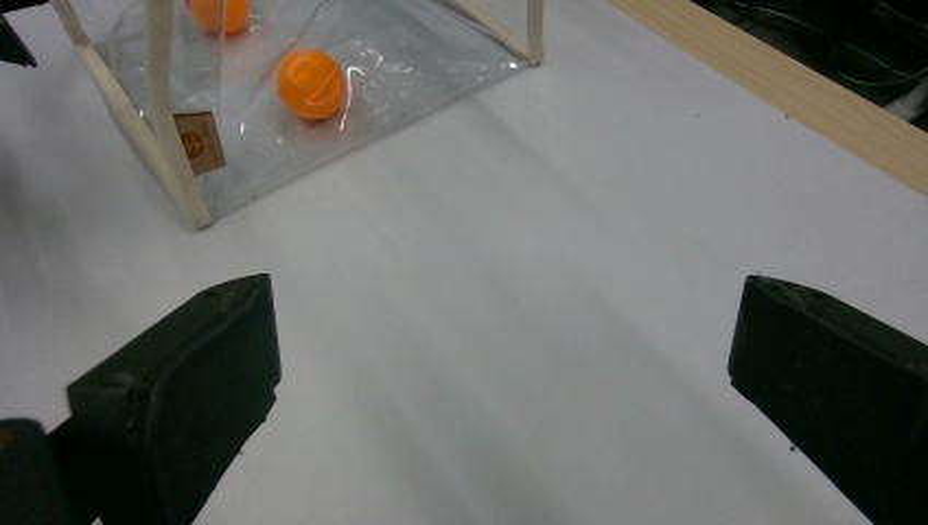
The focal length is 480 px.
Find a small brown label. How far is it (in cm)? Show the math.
Location: (195, 125)
Edges: (192, 114), (208, 169)
Apparent size = sqrt((208 - 192)^2 + (169 - 114)^2) = 57 px
Real size ≈ 2.7 cm
Depth = focal length * real size / apparent size = 480 * 2.7 / 57 = 22.7 cm
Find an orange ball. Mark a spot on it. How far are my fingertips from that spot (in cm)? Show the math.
Where the fingertips would meet: pixel (500, 289), depth ≈ 11.2 cm
Orange ball: pixel (311, 75), depth ≈ 27.7 cm
Forward = object depth - fingertip depth = 27.7 - 11.2 = 16.5 cm
Right of the fingertips ≈ -9.7 cm
Down from the fingertips ≈ -11.5 cm
Distance = sqrt(forward^2 + right^2 + down^2) = sqrt(16.5^2 + (-9.7)^2 + (-11.5)^2) = 22.3 cm
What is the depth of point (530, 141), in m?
0.29
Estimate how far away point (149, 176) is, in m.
0.27
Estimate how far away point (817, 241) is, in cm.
25.6
